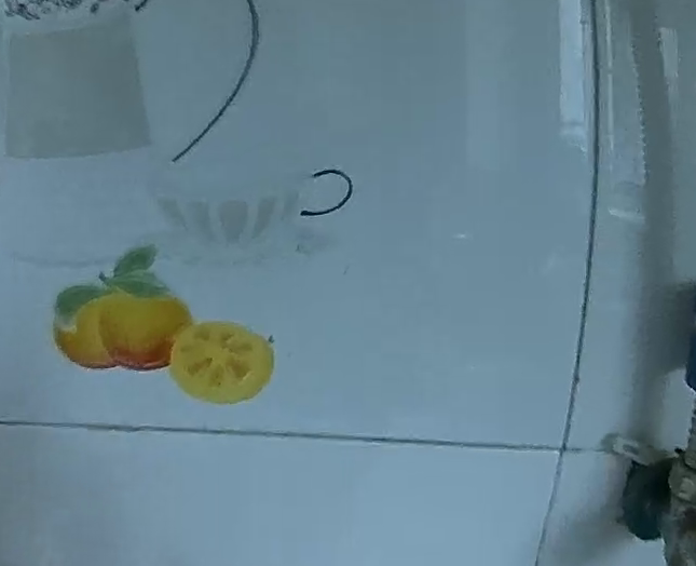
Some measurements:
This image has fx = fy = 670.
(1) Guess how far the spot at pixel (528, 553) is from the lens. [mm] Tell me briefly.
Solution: About 300 millimeters.
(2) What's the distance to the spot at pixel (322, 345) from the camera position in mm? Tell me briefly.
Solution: About 279 millimeters from the camera.
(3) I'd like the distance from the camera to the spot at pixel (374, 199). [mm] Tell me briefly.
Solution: Roughly 266 millimeters from the viewpoint.
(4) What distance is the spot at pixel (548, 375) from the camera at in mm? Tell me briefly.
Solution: Approximately 280 millimeters.
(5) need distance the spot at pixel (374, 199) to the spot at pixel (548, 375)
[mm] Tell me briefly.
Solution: It's about 105 millimeters.
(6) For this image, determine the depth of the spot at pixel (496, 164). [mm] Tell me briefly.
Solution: It's roughly 262 millimeters from the lens.
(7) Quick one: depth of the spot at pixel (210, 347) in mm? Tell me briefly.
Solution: 279 millimeters, roughly.
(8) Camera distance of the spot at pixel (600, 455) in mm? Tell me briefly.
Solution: The spot at pixel (600, 455) sits about 288 millimeters away.
